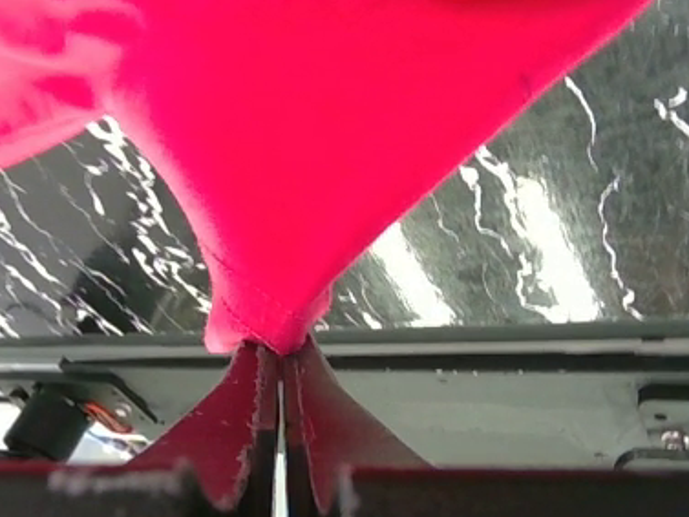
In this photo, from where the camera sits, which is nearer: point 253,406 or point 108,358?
point 253,406

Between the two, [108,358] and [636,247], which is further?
[108,358]

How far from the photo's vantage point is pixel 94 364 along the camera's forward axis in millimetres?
609

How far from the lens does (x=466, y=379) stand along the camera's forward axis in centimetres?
43.4

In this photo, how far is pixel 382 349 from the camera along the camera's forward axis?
0.442 m

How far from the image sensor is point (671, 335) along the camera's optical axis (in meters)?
0.358

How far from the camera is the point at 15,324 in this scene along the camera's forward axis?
601mm

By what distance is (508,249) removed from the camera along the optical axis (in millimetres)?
341

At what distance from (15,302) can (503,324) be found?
395 millimetres

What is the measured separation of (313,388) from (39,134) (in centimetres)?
30.8

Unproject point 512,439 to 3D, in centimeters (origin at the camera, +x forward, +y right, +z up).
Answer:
(46.6, 10.6, -11.5)

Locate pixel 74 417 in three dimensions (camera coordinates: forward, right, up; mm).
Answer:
(656, -254, -150)

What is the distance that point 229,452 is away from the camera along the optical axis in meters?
0.083

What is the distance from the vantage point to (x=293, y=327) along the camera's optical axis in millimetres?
137

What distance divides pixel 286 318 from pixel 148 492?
0.344ft

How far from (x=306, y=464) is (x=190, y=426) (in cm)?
2.0

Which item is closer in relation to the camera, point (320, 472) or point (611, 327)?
point (320, 472)

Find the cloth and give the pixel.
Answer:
[300, 19]
